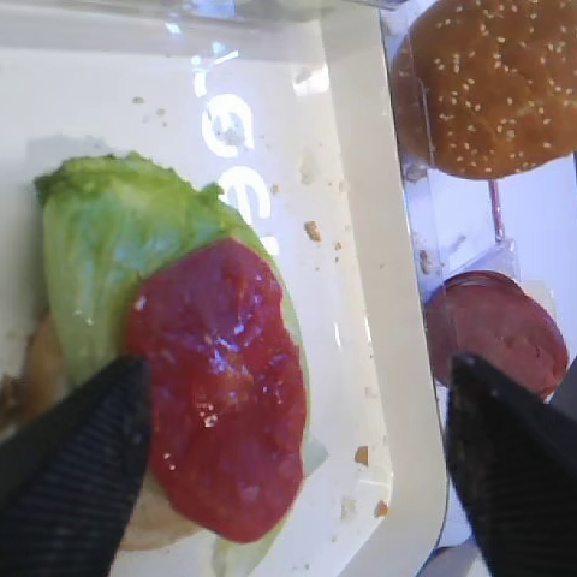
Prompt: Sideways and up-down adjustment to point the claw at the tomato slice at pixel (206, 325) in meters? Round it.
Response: 0.02 meters left and 0.00 meters up

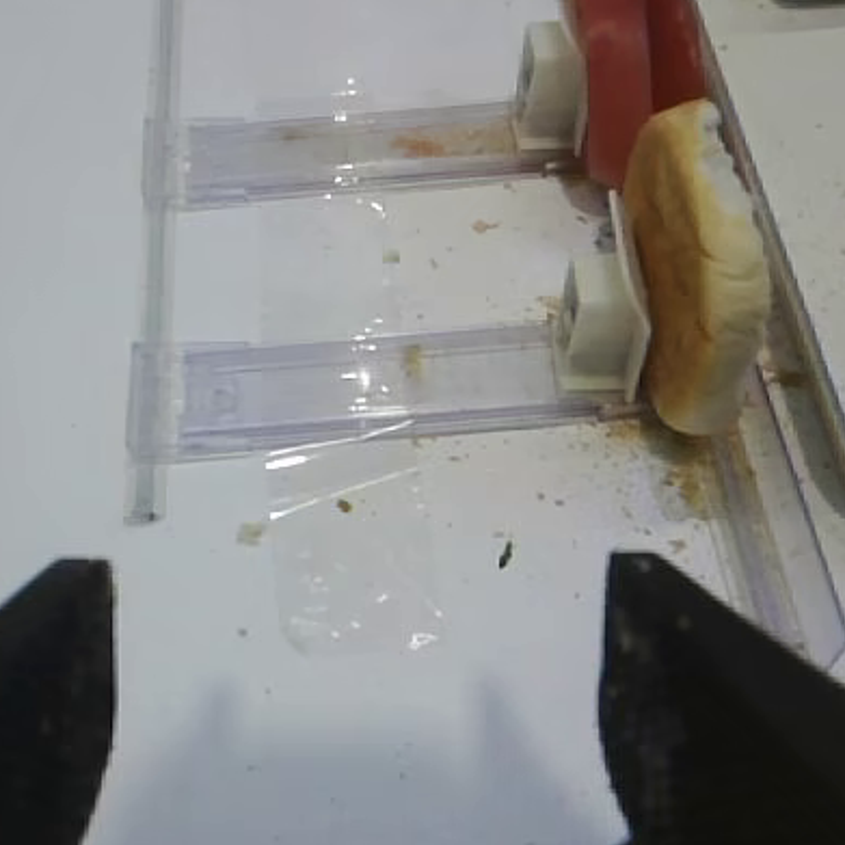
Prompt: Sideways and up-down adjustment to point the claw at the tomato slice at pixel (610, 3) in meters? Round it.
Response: 0.08 meters right and 0.06 meters up

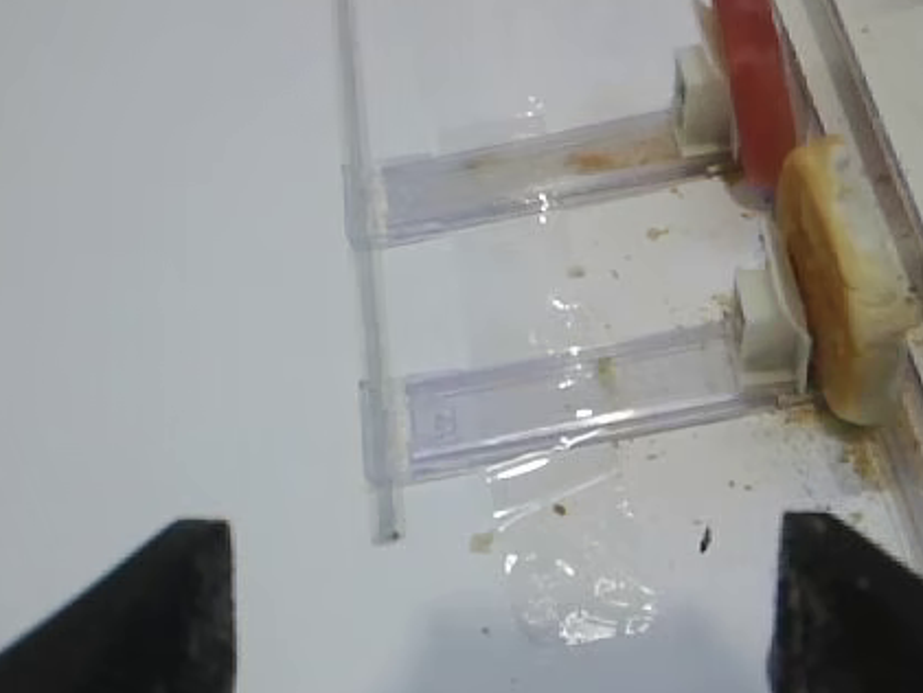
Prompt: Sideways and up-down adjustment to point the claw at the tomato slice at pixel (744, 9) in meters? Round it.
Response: 0.09 meters right and 0.04 meters up

